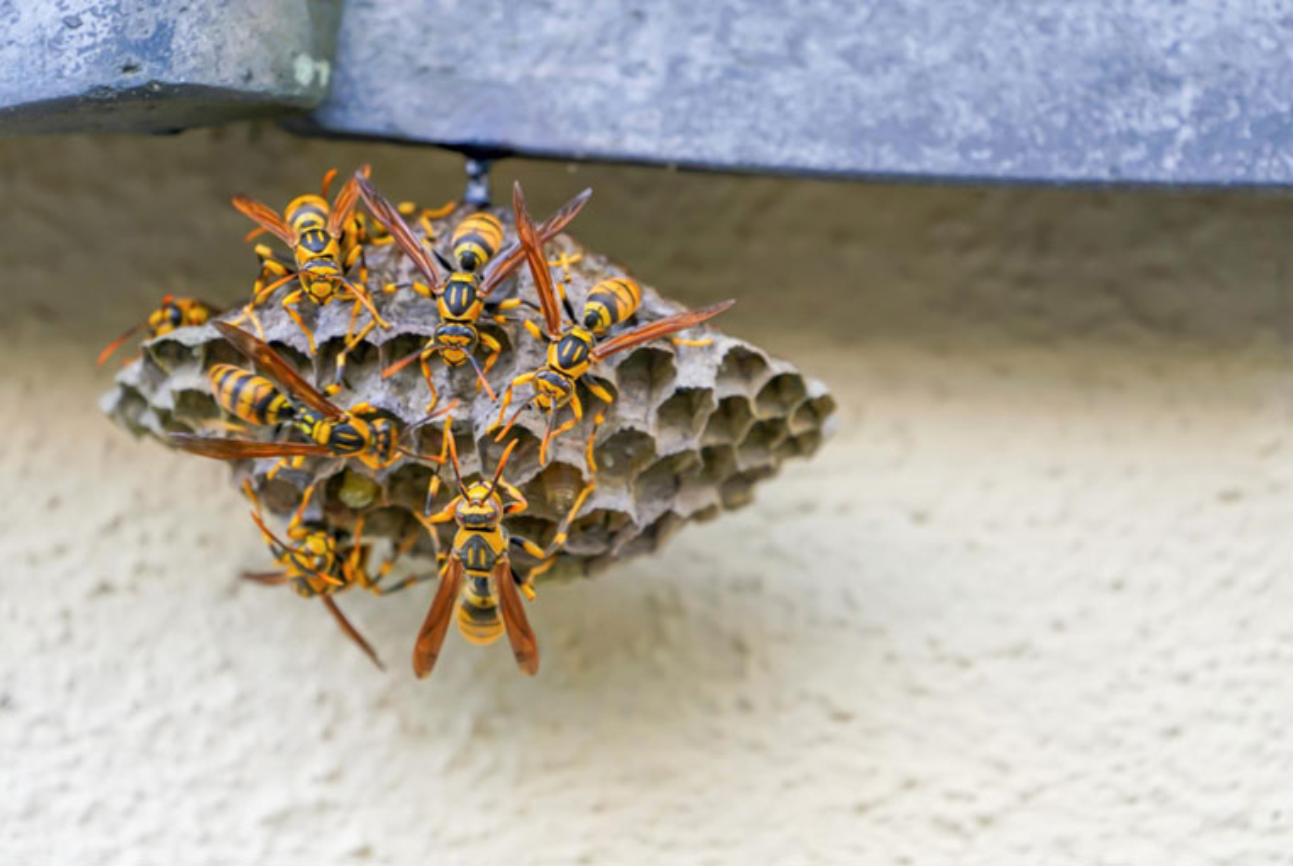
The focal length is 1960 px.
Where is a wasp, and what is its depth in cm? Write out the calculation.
Pixel: (294, 410)
Edge pixels: (212, 390), (439, 461)
Size in pixels = √((439 - 212)² + (461 - 390)²) = 238 px
True size ≈ 2.5 cm
Depth = focal length × true size / size in pixels = 1960 × 2.5 / 238 = 20.6 cm
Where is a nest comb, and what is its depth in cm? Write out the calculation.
Pixel: (641, 439)
Edge pixels: (117, 383), (819, 439)
Size in pixels = √((819 - 117)² + (439 - 383)²) = 704 px
True size ≈ 7.7 cm
Depth = focal length × true size / size in pixels = 1960 × 7.7 / 704 = 21.4 cm
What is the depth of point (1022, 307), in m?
0.254
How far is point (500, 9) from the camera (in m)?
0.219
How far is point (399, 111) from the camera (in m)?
0.217
